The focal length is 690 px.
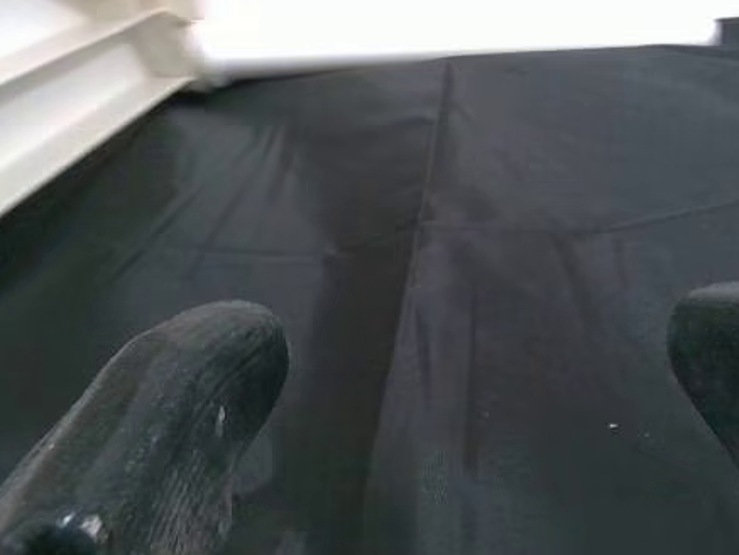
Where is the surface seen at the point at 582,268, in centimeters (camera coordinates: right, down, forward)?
(8.8, -0.4, 27.4)

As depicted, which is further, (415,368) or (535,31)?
(535,31)

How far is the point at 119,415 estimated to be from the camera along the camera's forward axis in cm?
6.9

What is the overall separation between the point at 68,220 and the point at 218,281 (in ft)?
0.372

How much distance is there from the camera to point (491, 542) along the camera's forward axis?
0.586ft

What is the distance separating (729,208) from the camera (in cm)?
29.0

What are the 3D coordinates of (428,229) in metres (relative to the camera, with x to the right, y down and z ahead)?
(0.027, -0.023, 0.311)

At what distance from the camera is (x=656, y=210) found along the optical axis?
0.298 meters

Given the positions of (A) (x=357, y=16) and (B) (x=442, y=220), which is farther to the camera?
(A) (x=357, y=16)

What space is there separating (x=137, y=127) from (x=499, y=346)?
320 mm

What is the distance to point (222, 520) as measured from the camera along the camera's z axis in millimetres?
82

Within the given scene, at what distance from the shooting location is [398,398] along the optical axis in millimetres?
226

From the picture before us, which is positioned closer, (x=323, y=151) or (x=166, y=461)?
(x=166, y=461)

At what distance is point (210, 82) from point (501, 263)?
0.299 m

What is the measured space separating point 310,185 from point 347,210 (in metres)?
0.038

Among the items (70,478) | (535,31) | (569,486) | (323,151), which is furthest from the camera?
(535,31)

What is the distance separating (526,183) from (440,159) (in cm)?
5.5

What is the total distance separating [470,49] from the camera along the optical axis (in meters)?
0.495

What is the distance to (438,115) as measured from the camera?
40.9 centimetres

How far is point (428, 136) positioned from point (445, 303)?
157 millimetres

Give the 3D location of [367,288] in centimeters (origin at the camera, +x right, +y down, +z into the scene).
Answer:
(0.0, 0.4, 28.1)

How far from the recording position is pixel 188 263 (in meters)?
0.314

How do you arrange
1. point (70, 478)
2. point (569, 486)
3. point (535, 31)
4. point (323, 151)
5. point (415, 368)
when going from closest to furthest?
point (70, 478) < point (569, 486) < point (415, 368) < point (323, 151) < point (535, 31)
